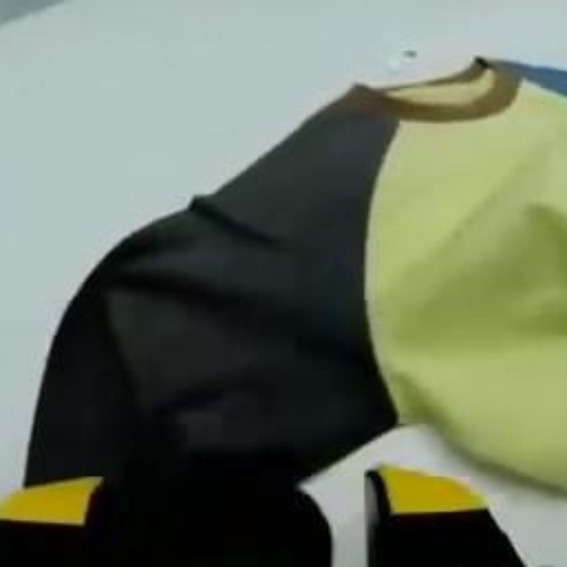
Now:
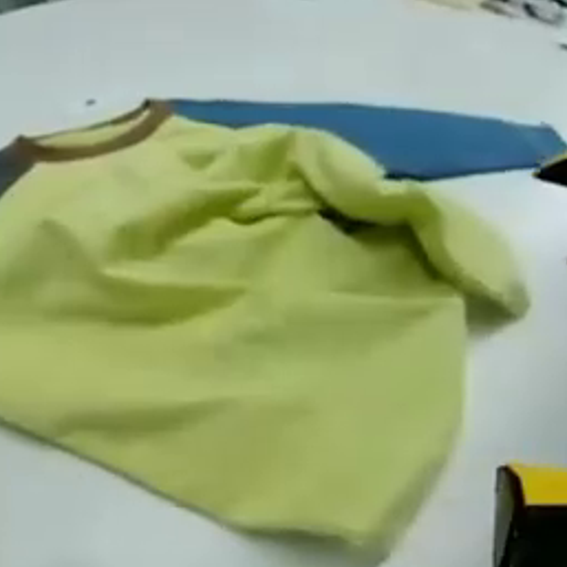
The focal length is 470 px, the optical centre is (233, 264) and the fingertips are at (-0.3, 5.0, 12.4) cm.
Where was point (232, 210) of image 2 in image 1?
out of view
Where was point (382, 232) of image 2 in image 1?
out of view
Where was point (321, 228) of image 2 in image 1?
out of view
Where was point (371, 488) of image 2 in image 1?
out of view
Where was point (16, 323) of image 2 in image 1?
[486, 339]
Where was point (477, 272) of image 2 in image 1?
out of view
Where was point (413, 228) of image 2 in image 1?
out of view
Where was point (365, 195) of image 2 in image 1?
out of view
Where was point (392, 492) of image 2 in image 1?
out of view
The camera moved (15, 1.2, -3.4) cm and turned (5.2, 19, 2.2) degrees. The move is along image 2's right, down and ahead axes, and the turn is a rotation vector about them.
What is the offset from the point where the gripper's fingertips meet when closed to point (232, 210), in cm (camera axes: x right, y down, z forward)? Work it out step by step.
Same point in image 1: out of view, so can't triangulate
Depth ≈ 25.4 cm
Right of the camera = (x - centre x) * depth / focal length = (232 - 233) * 25.4 / 470 = -0.1 cm
Down from the camera = (y - centre y) * depth / focal length = (210 - 264) * 25.4 / 470 = -2.9 cm
Offset = (right, down, depth) - fingertips = (-0.1, -2.9, 25.4) - (-0.3, 5.0, 12.4) = (0.2, -7.9, 13.0) cm
Between the fingers? no
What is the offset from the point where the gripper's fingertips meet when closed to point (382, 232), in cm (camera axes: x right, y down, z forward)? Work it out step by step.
Same point in image 1: out of view, so can't triangulate
Depth ≈ 24.6 cm
Right of the camera ≈ 8.1 cm
Down from the camera ≈ -1.7 cm
Offset = (right, down, depth) - fingertips = (8.1, -1.7, 24.6) - (-0.3, 5.0, 12.4) = (8.4, -6.7, 12.2) cm
Between the fingers? no
